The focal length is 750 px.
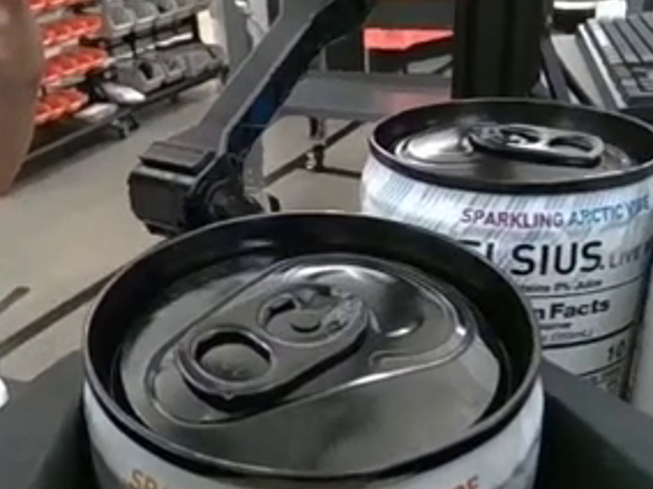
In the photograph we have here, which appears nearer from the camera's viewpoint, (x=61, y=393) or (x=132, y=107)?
(x=61, y=393)

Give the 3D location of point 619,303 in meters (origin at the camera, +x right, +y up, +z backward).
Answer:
(0.050, -0.010, -0.134)

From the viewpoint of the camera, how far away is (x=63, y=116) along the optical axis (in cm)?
331.3

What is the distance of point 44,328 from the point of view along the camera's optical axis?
6.933 feet

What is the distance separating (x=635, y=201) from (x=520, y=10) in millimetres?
279

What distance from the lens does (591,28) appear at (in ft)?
3.800

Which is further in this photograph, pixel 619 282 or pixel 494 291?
pixel 619 282

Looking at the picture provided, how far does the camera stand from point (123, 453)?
78 millimetres

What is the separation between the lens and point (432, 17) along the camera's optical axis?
2661 mm

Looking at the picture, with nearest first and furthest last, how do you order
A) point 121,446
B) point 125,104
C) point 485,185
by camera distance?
point 121,446, point 485,185, point 125,104

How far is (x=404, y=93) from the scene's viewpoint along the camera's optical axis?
8.829ft

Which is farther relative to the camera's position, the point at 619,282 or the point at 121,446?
the point at 619,282

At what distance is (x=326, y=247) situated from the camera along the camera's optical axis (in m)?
0.108

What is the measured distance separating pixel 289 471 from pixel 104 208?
113.16 inches

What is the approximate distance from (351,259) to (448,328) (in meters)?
0.018

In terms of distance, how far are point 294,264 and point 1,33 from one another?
15.07 inches

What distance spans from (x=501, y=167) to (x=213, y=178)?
438 millimetres

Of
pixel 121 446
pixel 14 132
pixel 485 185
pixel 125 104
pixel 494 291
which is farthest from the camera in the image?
pixel 125 104

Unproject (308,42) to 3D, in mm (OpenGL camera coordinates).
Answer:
(-17, 167, -625)

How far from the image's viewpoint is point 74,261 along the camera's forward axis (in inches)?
96.56

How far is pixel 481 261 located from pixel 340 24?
22.61 inches

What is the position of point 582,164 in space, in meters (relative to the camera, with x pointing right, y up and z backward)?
(0.044, 0.014, -0.136)

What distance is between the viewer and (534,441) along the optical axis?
0.087m
